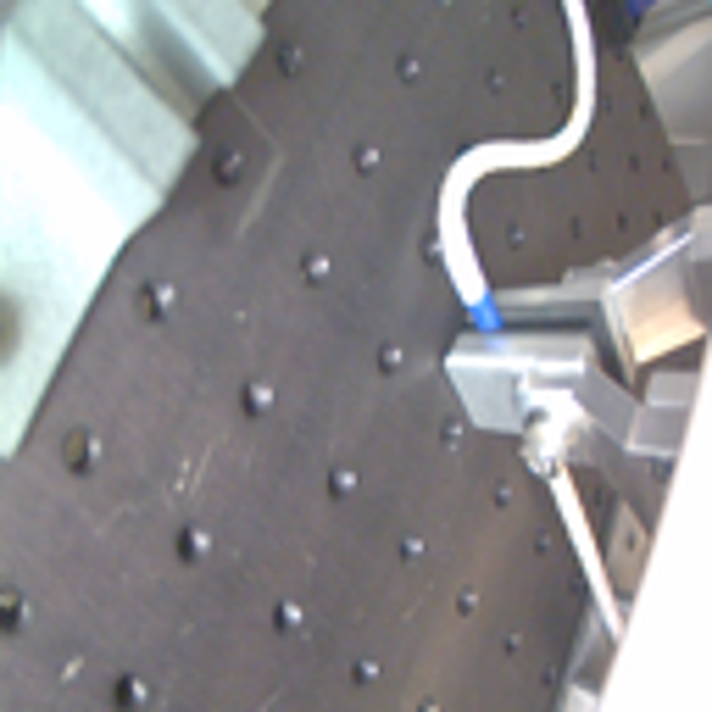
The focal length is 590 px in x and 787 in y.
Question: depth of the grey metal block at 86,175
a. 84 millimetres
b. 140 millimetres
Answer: a.

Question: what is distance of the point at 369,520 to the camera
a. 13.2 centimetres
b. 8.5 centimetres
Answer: a.

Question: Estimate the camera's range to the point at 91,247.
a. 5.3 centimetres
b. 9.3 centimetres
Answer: b.

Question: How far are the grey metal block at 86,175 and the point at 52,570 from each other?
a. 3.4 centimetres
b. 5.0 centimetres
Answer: b.

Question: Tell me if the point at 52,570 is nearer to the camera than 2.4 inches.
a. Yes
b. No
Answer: b.

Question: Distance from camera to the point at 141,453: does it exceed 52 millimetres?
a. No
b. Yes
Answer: b.

